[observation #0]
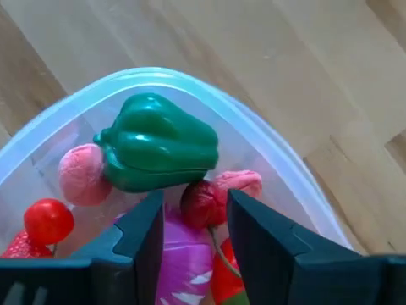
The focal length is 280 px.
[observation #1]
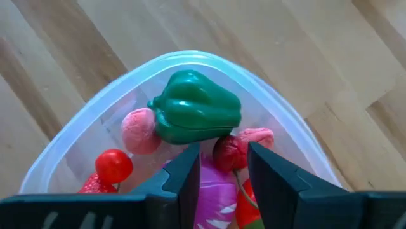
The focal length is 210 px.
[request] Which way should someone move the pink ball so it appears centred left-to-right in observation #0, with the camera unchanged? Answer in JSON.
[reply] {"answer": "right"}
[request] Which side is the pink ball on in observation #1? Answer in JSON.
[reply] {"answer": "left"}
